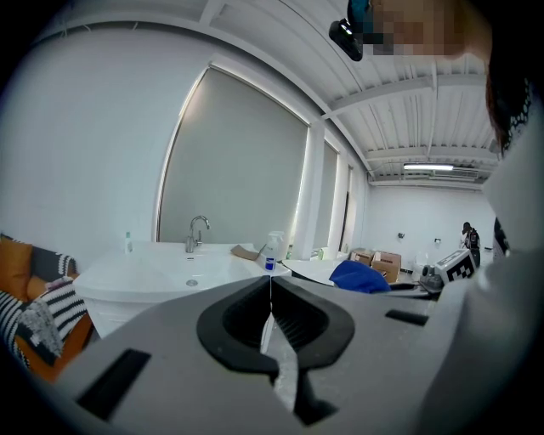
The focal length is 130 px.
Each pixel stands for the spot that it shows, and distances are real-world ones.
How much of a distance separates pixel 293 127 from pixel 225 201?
138.9 centimetres

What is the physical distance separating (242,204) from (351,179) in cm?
298.6

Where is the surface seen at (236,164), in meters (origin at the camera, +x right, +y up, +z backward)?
(-0.323, 0.493, -1.143)

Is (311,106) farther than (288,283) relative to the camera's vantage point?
Yes

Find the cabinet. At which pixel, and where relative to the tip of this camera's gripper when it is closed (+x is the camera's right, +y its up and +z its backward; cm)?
[161,276], offset (-47.8, -20.5, -31.0)

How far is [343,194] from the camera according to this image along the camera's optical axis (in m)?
2.38

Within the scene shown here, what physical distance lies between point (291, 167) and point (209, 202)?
1.10 metres

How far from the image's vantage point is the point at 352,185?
2.89 metres

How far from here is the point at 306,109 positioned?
146.4 cm

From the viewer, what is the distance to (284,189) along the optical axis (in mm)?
1560

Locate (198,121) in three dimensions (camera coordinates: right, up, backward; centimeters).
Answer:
(-62.5, 81.8, -87.2)

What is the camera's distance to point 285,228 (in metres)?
1.66

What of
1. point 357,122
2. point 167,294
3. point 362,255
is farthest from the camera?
point 362,255

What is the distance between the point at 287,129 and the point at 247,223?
1313 mm

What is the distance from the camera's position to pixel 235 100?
1029mm

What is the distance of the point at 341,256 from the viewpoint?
8.581 feet

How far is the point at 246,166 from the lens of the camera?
120.6cm

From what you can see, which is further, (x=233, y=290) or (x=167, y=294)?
(x=167, y=294)
